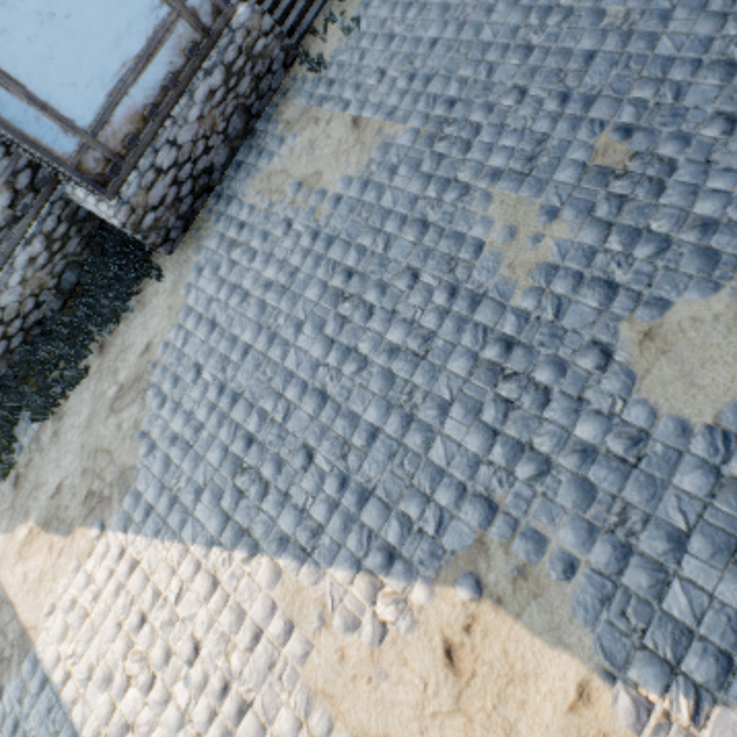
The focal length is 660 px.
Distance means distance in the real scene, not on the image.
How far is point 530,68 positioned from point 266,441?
466 cm

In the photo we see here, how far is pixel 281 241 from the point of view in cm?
759

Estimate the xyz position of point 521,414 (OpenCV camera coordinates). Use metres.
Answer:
(1.22, 0.33, 5.41)

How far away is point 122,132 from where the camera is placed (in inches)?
304

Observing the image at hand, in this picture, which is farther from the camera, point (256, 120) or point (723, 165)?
point (256, 120)

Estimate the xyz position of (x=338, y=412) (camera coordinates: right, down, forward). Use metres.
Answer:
(-0.30, 0.38, 6.36)

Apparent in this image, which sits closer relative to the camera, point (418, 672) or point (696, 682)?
point (696, 682)

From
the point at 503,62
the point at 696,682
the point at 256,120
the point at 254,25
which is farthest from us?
the point at 256,120

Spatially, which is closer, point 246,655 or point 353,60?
point 246,655

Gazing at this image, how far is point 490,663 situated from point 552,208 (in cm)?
370

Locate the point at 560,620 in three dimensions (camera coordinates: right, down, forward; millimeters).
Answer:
(1310, 1686, 4822)

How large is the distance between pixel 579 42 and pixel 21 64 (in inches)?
231

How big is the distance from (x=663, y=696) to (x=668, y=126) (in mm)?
4299

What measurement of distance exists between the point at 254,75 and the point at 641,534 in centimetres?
706

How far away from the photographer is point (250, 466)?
6716 millimetres

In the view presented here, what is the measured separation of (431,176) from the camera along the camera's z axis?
6725mm

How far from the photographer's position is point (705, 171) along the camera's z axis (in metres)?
5.24

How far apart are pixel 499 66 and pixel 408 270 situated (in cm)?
247

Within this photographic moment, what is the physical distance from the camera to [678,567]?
4.55m

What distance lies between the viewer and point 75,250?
930cm

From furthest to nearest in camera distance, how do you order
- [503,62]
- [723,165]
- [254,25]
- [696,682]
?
[254,25] > [503,62] > [723,165] > [696,682]

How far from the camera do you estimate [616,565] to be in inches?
187

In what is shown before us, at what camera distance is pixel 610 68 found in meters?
6.01
